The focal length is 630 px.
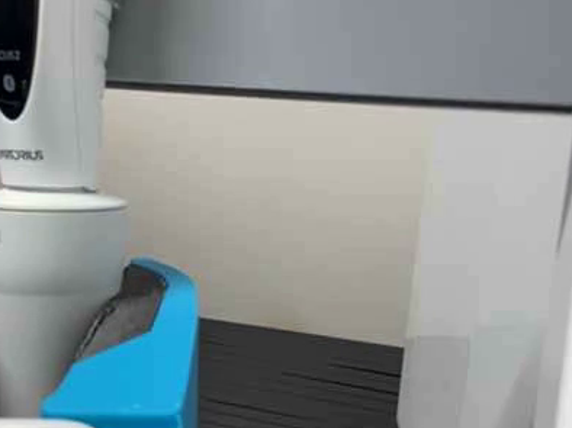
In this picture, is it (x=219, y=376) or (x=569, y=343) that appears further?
(x=219, y=376)

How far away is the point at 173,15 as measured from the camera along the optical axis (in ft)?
0.54

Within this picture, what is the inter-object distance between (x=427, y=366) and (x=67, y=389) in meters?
0.40

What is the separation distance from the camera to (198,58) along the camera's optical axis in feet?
0.54

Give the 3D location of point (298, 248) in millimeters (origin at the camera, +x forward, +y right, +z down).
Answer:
(948, 18, 53)

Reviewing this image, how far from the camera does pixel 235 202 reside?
960 millimetres

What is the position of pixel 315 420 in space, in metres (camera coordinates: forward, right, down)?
(0.594, 0.028, 0.193)

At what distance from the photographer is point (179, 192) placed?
98.5 cm

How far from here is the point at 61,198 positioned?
0.11 m

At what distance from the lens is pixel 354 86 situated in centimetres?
15.3

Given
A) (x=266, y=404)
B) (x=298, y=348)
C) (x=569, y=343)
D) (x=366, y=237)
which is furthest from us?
(x=366, y=237)

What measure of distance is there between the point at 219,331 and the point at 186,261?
286mm

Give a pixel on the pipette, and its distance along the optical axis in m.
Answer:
[32,44], 0.105 m

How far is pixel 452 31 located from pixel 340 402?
52.6cm

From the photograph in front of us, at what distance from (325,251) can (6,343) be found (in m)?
0.84

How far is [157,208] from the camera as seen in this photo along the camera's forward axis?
1.00 meters

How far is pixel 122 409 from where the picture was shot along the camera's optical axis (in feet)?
0.24

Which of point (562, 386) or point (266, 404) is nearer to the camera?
point (562, 386)
